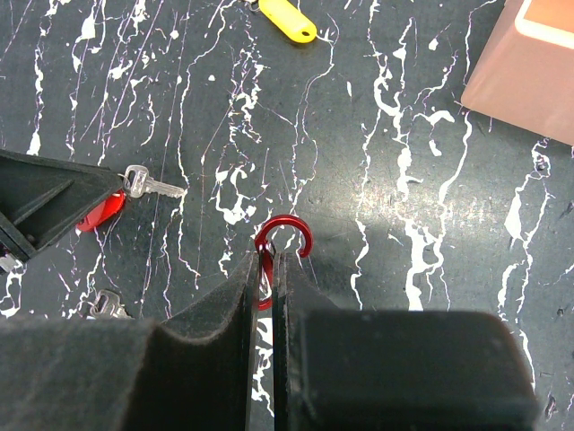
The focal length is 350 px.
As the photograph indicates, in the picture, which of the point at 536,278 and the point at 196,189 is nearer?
the point at 536,278

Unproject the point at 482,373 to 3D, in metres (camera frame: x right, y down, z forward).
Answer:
(0.019, 0.015, 0.034)

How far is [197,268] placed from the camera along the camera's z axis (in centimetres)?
26.0

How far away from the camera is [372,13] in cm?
23.6

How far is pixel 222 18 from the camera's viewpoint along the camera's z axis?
10.27 inches

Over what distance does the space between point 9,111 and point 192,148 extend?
7.09 inches

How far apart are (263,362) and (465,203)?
170mm

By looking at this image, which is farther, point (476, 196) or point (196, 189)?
point (196, 189)

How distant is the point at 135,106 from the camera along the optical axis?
27.5 centimetres

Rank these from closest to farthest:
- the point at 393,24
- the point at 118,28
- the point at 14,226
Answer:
the point at 14,226
the point at 393,24
the point at 118,28

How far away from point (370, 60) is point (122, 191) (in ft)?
0.677

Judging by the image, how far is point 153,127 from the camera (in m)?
0.271

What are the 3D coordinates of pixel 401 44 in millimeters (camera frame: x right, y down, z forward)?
(75, -115, 232)

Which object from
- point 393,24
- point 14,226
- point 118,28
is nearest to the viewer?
point 14,226

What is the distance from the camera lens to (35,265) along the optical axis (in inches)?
11.54

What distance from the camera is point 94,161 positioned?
0.927ft

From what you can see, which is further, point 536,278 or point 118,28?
point 118,28

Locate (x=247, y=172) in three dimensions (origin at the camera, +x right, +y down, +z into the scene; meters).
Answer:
(-0.028, -0.033, 0.253)

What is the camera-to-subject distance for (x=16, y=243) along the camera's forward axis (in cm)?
20.5

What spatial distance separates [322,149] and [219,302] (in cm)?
17.0

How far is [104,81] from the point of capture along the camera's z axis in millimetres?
283

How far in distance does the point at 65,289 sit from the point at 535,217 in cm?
34.5

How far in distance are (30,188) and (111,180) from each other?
0.172ft
